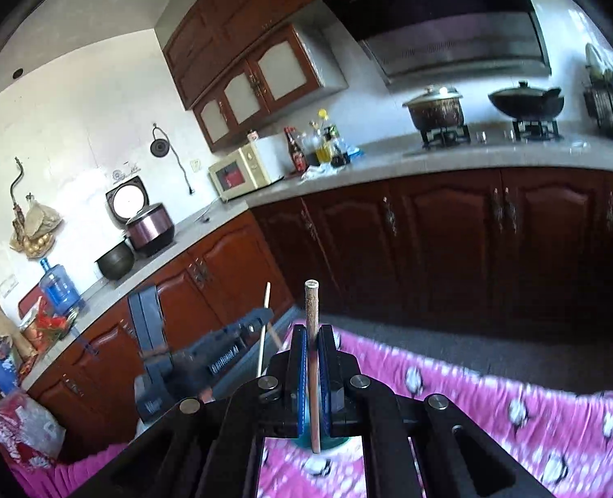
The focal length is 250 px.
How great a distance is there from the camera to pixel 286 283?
153.5 centimetres

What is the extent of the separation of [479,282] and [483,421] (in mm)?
665

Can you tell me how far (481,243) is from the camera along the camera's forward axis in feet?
2.290

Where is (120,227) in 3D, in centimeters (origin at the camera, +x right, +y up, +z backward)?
(-115.7, 15.9, -125.0)

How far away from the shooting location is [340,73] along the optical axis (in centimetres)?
113.6

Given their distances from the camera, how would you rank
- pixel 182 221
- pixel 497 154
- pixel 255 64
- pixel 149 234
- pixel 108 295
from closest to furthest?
pixel 497 154
pixel 108 295
pixel 149 234
pixel 255 64
pixel 182 221

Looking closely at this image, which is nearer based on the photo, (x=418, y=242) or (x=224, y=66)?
(x=418, y=242)

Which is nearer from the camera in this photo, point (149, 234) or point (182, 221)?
point (149, 234)

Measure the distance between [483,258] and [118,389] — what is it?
161.9 centimetres

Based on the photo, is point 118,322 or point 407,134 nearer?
point 118,322

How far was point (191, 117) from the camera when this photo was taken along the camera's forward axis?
1582 millimetres

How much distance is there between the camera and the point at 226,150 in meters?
1.788

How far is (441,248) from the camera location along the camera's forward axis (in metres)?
0.810

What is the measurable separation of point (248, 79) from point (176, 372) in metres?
1.505

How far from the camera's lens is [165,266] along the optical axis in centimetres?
100.4

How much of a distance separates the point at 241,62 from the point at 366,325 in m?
1.663

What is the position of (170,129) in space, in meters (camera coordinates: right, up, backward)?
(-0.967, 0.883, -1.470)

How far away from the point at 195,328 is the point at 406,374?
104.0 centimetres

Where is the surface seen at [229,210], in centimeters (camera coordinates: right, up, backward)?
(-40.2, 20.8, -127.1)

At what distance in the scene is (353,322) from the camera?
4.307 ft

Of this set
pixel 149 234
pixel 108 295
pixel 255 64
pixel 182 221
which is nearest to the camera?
pixel 108 295

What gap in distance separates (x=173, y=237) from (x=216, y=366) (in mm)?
1225

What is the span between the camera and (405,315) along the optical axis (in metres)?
1.089
